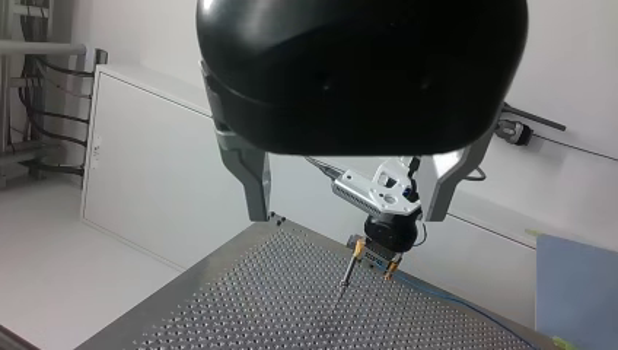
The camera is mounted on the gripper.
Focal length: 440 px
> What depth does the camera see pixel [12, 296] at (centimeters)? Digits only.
148
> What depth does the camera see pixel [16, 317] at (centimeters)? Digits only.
141
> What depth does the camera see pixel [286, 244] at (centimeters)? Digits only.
98
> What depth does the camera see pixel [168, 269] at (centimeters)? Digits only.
186
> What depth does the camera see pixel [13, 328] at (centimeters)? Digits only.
137
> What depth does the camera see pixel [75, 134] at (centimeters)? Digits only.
208
